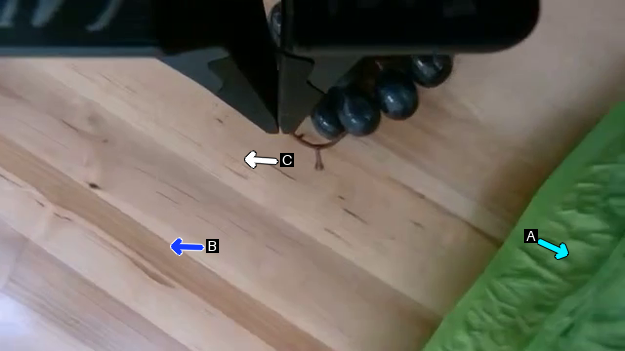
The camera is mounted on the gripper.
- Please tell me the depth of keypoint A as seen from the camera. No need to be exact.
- 11 centimeters, roughly.
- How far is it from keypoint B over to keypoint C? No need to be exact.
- Roughly 6 centimeters.
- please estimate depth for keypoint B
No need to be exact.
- Roughly 17 centimeters.
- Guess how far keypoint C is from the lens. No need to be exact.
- Its depth is about 16 centimeters.
